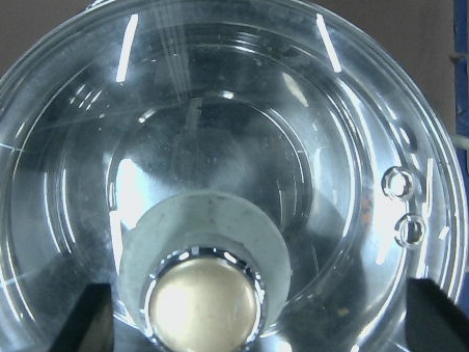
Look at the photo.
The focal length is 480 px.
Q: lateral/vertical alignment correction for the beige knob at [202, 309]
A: Left 0.7 in, down 0.3 in
